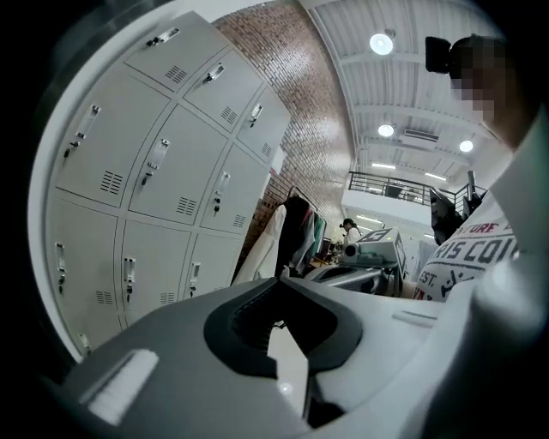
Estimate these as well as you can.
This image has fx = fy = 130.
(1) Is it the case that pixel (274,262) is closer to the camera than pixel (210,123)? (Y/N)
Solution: N
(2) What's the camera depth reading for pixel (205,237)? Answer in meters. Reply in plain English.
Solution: Roughly 0.563 m.
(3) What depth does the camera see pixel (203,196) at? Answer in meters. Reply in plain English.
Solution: Estimated at 0.514 m.
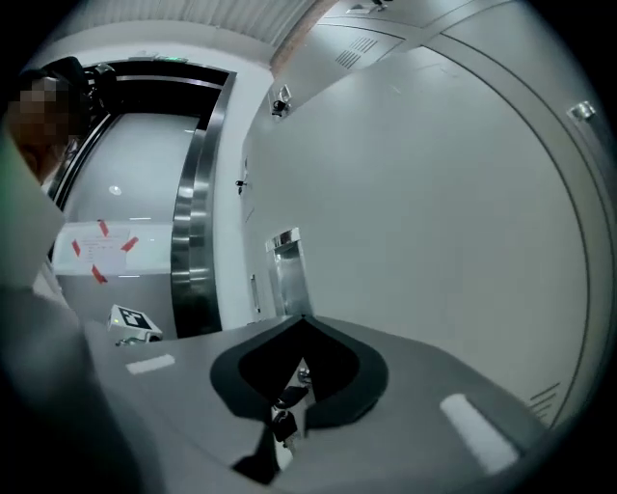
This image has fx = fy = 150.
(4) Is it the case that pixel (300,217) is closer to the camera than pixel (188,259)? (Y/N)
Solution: Y
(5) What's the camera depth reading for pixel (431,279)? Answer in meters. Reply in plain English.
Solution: Roughly 0.091 m.
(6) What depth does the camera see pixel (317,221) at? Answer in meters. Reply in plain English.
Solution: Estimated at 0.192 m.
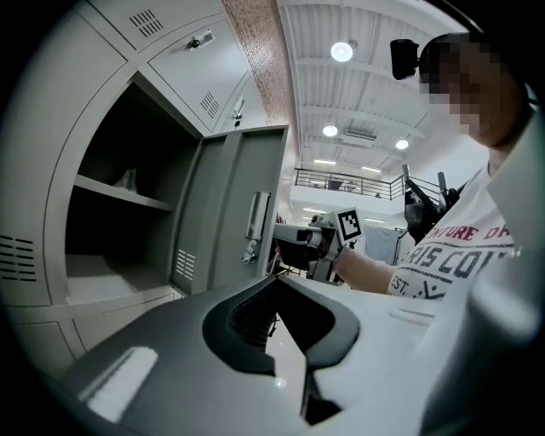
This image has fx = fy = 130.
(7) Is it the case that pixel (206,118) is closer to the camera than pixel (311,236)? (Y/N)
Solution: N
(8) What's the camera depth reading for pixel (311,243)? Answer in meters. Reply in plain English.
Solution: Roughly 0.230 m.
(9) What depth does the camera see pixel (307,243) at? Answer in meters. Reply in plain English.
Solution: Estimated at 0.225 m.
